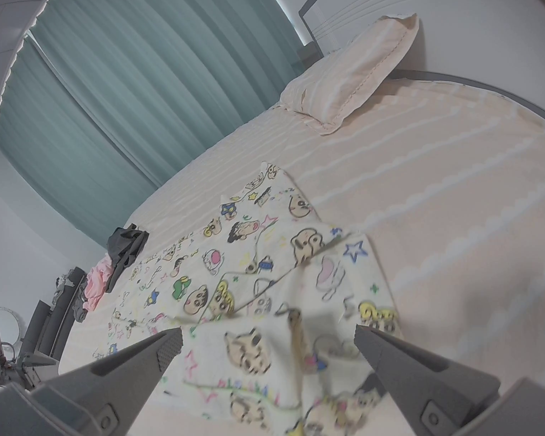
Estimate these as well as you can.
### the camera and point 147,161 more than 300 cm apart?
No.

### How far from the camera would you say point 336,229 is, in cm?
18.7 cm.

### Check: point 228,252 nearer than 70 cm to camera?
Yes.

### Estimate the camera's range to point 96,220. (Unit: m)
1.714 m.

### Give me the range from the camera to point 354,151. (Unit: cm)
31.2 cm.

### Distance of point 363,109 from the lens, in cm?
41.9 cm.

